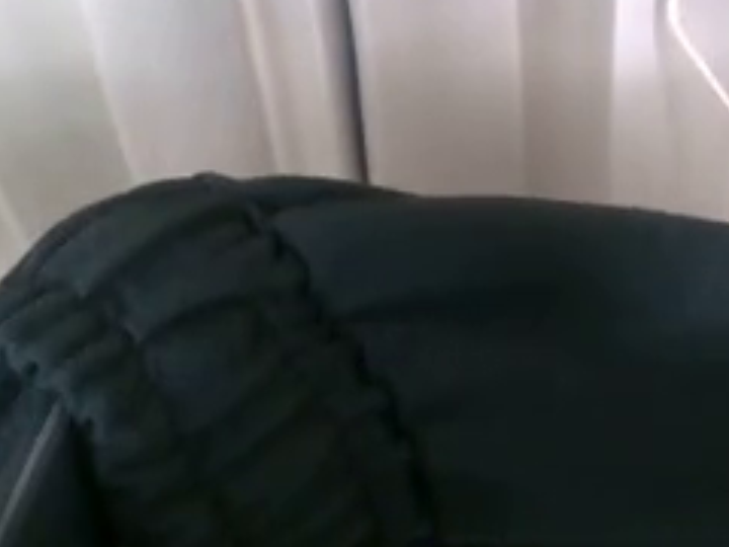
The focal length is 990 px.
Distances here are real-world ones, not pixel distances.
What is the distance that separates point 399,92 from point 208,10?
0.156 m

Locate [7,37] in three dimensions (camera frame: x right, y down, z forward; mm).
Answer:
(-292, -194, 861)

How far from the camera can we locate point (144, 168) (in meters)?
0.896

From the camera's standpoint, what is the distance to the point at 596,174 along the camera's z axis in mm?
744

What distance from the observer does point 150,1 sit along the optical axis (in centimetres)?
77.7

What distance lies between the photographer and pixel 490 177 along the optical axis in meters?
0.801

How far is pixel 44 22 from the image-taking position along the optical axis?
83.8 cm

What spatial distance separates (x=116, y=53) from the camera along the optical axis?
0.821 metres

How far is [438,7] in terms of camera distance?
70.0 centimetres

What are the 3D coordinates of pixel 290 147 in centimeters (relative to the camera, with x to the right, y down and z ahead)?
(-5.8, -10.1, 81.8)

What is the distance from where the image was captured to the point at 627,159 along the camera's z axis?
727 millimetres

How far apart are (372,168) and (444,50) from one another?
0.393ft

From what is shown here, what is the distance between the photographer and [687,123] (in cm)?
70.5

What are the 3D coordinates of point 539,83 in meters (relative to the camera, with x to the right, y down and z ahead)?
(0.128, -0.137, 0.720)
